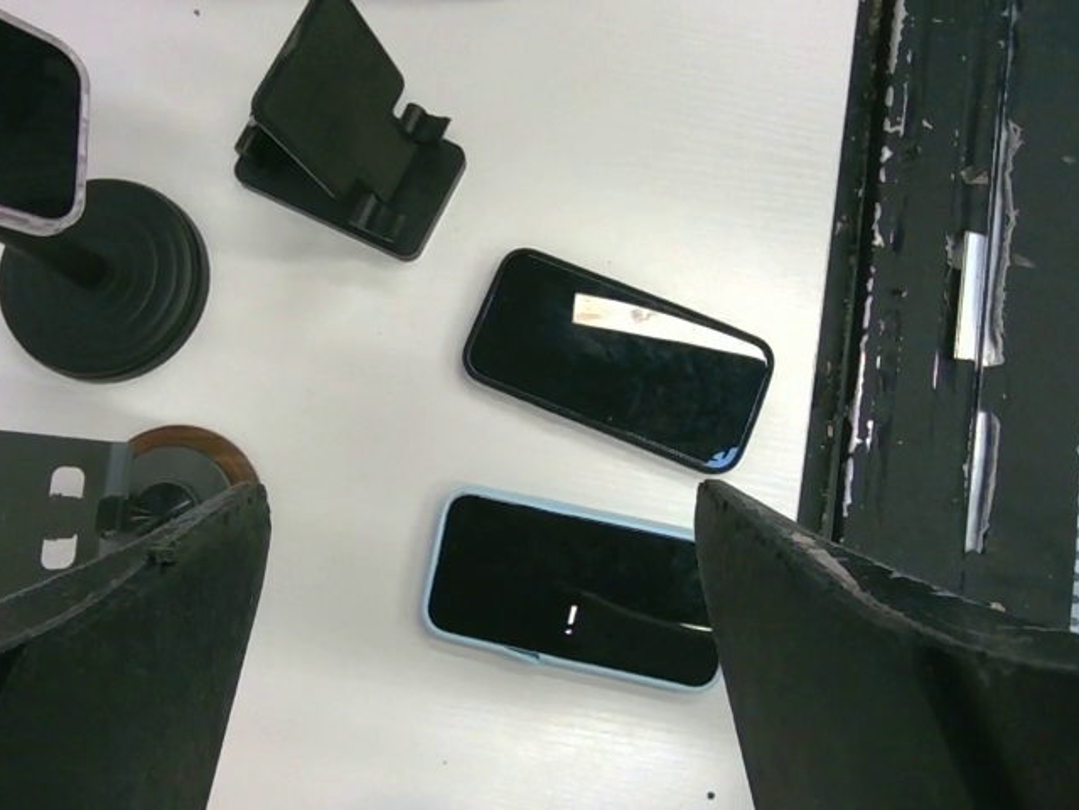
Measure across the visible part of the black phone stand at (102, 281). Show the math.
Actual size ≈ 11.2 cm
Endpoints: (2, 309), (206, 253)
Apparent size = sqrt((206 - 2)^2 + (309 - 253)^2) = 212 px
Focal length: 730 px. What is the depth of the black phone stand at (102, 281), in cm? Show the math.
Depth = focal length * actual size / apparent size = 730 * 11.2 / 212 = 38.6 cm
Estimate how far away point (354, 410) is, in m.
0.39
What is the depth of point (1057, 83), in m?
0.39
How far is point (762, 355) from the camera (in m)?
0.37
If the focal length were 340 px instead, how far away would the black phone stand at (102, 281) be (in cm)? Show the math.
Depth = focal length * actual size / apparent size = 340 * 11.2 / 212 = 18.0 cm
